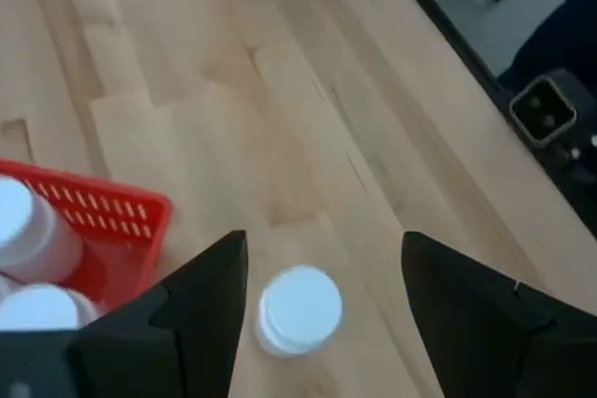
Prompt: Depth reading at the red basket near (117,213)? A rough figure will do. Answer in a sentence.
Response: The red basket sits about 23cm away.

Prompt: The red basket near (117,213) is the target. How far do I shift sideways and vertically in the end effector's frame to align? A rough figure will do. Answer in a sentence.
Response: It's 11cm left and 4cm down.

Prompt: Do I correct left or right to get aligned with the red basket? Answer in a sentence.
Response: That's left.

